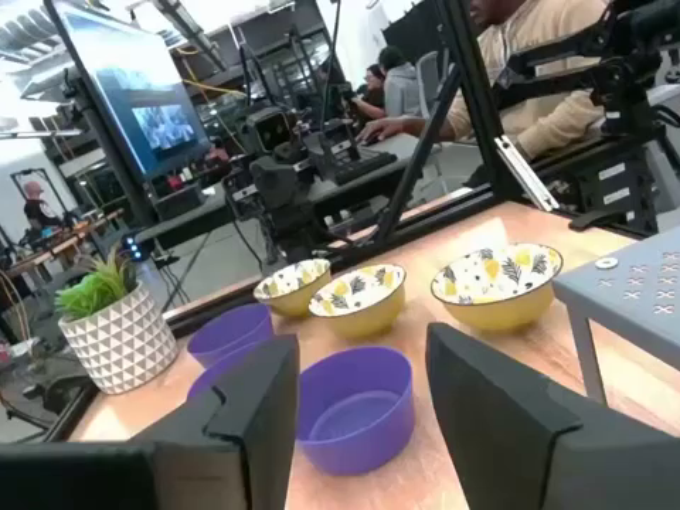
Of point (153, 125) and the bowls located at (347, 404), which sits deeper in the scene?
[A] point (153, 125)
[B] the bowls located at (347, 404)

[A]

Along the viewing direction, how far away is point (602, 160)?
[A] 78.5 cm
[B] 162.8 cm
[C] 337.5 cm
[D] 37.9 cm

[A]

Is point (20, 377) or point (123, 390) the nearer one?
[A] point (20, 377)
[B] point (123, 390)

[B]

What's the z-distance of point (618, 109) from the camera?
[A] 79.6 cm
[B] 123.2 cm

[A]

Point (272, 227) vs point (387, 367): is the first one nearer the camera?
[A] Yes
[B] No

[B]

Compute the norm of the vector from point (153, 125) to the bowls located at (347, 404).
[A] 325.6 cm
[B] 106.6 cm
[C] 186.3 cm
[D] 61.0 cm

[B]

So how far is point (20, 377) from point (123, 390)?
[A] 118.8 cm
[B] 217.4 cm

[B]

